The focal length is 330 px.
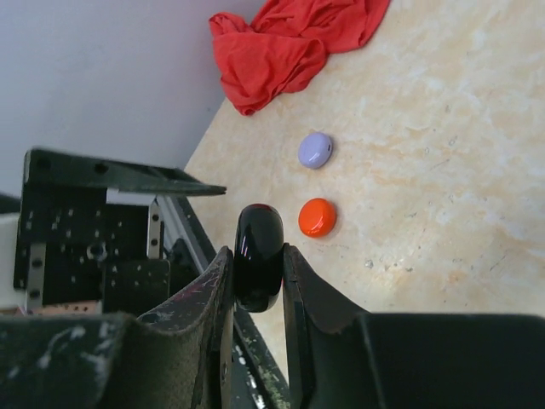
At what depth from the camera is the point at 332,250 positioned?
1.261 feet

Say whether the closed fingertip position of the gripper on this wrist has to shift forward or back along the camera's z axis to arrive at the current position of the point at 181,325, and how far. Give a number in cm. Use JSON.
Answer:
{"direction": "back", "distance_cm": 8.1}

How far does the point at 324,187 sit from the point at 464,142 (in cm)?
16.4

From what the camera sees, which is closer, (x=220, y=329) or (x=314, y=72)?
(x=220, y=329)

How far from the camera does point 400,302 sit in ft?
1.013

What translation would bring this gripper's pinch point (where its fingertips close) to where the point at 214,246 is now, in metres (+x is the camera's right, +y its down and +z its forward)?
(-0.096, 0.047, 0.422)

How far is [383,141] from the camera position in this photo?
38.0 cm

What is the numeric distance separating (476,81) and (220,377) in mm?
360

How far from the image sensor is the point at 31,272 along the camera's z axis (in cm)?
20.5

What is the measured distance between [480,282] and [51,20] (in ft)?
2.380

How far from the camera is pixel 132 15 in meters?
0.606

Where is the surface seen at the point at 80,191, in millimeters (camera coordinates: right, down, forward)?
(-130, -11, 224)

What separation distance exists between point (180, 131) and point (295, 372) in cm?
72.0

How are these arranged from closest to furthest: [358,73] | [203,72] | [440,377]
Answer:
[440,377]
[358,73]
[203,72]

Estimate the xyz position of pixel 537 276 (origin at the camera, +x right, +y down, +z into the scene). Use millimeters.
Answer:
(195, 51, 242)

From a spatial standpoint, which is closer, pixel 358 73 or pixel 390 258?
pixel 390 258

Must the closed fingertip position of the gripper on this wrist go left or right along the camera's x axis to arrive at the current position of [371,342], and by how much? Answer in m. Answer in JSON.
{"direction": "right", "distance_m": 0.016}

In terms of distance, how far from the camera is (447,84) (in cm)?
34.4

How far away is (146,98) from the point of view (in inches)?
27.04

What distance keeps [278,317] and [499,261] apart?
0.248 metres

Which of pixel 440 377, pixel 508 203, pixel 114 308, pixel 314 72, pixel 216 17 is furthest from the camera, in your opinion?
pixel 216 17

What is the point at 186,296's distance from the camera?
0.089m

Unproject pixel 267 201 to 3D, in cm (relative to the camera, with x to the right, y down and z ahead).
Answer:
(-0.7, -0.9, 49.9)

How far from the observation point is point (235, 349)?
447 millimetres

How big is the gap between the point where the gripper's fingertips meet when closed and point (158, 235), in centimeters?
14.4

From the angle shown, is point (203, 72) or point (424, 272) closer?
point (424, 272)

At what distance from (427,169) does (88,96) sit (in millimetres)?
624
